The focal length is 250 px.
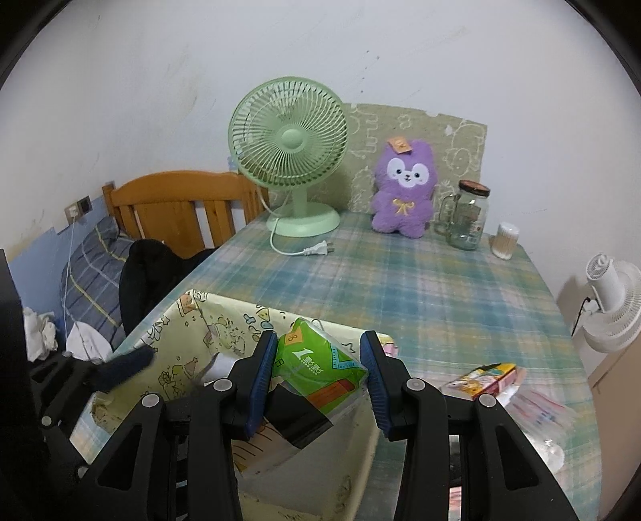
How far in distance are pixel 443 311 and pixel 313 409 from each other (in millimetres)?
302

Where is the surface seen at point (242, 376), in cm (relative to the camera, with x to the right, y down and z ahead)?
(-2.8, 3.8, 8.4)

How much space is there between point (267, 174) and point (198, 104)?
0.454 metres

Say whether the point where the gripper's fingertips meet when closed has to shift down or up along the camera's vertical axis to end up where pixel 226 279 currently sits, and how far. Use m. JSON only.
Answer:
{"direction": "up", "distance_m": 0.031}

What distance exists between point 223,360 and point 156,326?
0.099 metres

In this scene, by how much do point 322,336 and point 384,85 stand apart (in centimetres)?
57.1

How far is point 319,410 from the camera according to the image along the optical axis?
90 mm

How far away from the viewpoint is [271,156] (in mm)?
385

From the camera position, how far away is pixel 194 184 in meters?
0.691

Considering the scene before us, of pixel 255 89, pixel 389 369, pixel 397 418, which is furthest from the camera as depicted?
pixel 255 89

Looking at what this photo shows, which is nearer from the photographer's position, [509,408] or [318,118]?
[509,408]

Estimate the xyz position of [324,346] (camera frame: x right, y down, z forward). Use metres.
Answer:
(0.003, 0.033, 0.113)

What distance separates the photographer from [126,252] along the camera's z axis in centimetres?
77.6

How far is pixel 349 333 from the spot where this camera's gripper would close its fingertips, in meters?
0.058

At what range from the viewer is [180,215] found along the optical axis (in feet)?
2.578

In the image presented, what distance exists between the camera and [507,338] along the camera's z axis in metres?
0.272

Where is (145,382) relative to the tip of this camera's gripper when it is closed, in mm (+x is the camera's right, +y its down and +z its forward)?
(-153, 56, 33)

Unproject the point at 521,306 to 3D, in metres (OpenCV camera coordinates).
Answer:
(0.354, 0.053, 0.319)

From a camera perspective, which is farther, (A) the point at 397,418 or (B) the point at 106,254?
(B) the point at 106,254

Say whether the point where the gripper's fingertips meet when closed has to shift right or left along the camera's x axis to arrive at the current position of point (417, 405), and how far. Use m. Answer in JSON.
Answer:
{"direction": "right", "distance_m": 0.031}

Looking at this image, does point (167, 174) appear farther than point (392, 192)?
Yes

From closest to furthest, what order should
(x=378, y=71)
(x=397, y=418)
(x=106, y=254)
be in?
1. (x=397, y=418)
2. (x=378, y=71)
3. (x=106, y=254)

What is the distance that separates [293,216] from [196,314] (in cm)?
38.2

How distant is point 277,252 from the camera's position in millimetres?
471

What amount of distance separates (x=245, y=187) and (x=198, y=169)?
21.4 cm

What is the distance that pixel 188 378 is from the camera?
0.216 m

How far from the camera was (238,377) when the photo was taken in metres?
0.084
